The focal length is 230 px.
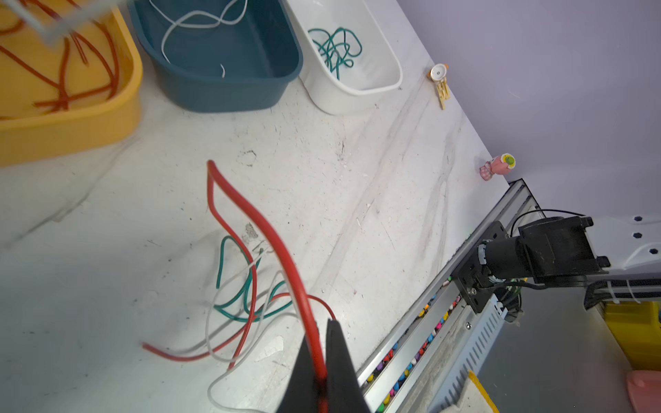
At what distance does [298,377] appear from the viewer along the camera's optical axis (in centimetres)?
6.5

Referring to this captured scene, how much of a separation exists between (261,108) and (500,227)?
49.8 centimetres

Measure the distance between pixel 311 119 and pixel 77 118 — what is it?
0.247 metres

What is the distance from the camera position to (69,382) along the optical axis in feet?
0.548

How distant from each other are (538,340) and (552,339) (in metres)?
0.051

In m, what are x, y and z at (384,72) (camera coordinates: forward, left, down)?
(0.398, -0.102, -0.209)

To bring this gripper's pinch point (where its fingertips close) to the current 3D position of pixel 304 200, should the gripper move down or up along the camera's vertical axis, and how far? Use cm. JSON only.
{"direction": "up", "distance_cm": 5.4}

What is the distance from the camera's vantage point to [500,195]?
53.0 centimetres

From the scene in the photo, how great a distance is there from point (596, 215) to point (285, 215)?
717 mm

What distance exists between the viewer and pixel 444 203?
16.85 inches

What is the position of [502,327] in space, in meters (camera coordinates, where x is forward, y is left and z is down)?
(0.393, -0.301, 0.197)

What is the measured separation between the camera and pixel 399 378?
28.9cm

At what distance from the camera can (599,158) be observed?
494 millimetres

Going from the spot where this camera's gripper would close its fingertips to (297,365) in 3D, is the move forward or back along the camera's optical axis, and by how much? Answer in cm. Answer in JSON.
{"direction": "back", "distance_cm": 2.6}

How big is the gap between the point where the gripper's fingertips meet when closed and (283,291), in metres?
0.169

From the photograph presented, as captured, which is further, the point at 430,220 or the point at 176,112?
the point at 430,220

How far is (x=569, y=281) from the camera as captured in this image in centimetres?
29.5

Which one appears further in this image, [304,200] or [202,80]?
[304,200]

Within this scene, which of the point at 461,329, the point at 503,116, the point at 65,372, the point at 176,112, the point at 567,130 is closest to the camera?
the point at 65,372

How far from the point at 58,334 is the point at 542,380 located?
0.639 m

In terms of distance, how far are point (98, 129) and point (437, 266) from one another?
43.2 centimetres

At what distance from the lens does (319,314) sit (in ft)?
0.859

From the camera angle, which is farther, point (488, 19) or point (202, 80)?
point (488, 19)

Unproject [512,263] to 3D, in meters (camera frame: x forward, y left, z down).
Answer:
(0.360, -0.292, 0.088)

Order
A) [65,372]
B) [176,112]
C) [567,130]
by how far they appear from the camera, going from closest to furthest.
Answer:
[65,372], [176,112], [567,130]

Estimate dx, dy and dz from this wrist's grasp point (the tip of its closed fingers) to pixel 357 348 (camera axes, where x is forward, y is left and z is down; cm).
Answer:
(17.5, -3.9, 10.6)

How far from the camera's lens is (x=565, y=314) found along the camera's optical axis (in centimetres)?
49.4
